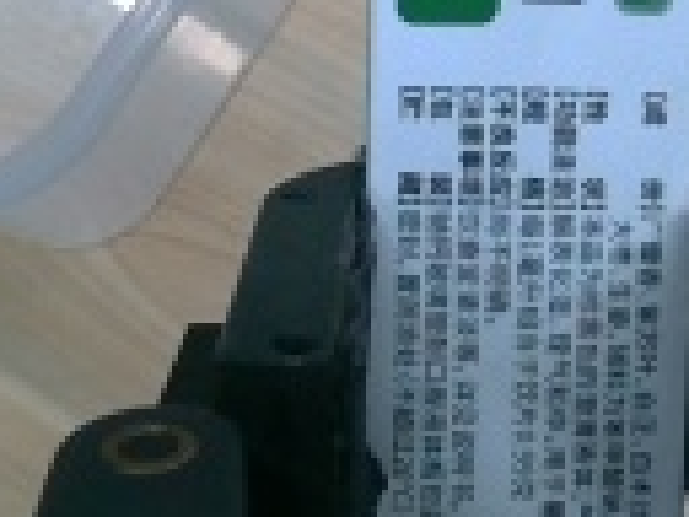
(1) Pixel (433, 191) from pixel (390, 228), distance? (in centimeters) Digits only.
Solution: 0.5
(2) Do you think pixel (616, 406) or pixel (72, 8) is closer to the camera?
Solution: pixel (616, 406)
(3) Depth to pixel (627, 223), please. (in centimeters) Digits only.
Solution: 9.6
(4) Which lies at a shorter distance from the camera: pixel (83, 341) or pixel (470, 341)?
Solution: pixel (470, 341)
